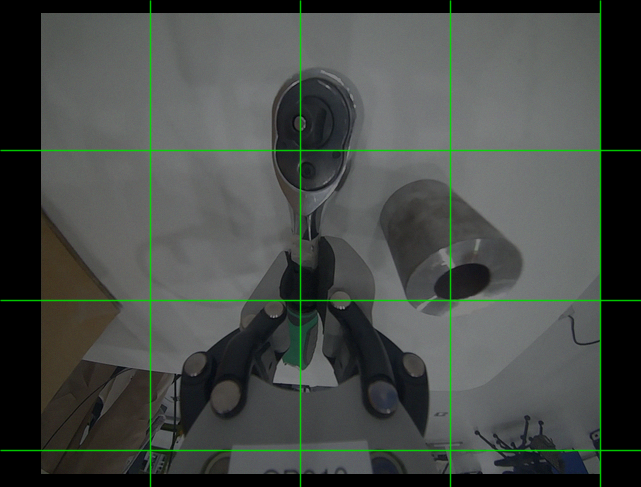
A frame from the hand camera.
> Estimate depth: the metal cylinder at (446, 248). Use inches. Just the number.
2.5
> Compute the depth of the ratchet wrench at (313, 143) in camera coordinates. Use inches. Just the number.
3.1
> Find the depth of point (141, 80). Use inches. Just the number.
3.4
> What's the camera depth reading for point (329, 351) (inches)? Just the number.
3.5
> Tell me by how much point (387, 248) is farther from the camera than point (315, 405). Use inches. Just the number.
2.9
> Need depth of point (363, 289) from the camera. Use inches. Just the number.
3.5
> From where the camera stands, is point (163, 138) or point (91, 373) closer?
point (163, 138)
